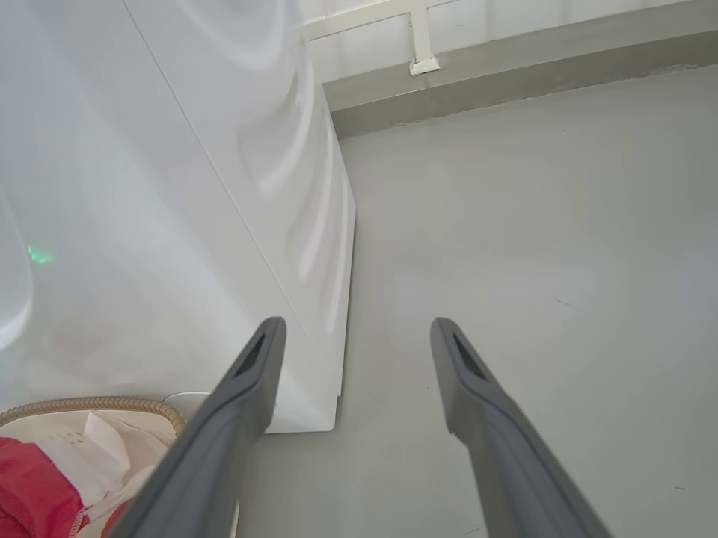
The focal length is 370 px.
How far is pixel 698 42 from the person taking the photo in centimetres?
71.0

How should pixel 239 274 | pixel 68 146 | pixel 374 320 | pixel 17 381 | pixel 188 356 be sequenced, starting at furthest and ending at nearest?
pixel 374 320 > pixel 17 381 > pixel 188 356 > pixel 239 274 > pixel 68 146

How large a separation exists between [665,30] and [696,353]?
0.738 meters

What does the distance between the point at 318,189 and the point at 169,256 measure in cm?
25.1

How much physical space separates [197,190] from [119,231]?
45 mm

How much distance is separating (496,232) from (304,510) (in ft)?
1.398

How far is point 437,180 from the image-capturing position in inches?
26.18

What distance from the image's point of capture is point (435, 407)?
0.384m

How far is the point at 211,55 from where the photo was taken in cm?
22.4

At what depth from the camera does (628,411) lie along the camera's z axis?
0.339 m

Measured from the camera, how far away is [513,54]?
820mm

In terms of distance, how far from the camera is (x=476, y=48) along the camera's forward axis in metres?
0.889

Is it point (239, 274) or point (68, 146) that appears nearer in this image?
point (68, 146)

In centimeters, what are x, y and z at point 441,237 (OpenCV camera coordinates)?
(12.3, -4.6, 56.2)

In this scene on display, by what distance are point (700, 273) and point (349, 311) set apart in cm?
40.9

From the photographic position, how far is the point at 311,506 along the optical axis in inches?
13.55

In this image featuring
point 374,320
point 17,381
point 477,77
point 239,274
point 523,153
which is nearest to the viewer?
point 239,274

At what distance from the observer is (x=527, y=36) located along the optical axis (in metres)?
0.878

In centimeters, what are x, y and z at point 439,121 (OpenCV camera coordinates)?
(17.3, -32.2, 81.0)

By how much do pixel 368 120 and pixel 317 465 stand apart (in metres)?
0.713

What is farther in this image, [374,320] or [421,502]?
[374,320]

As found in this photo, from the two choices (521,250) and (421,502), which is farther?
(521,250)

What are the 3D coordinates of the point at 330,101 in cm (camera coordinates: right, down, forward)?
(-7.0, -39.5, 86.6)
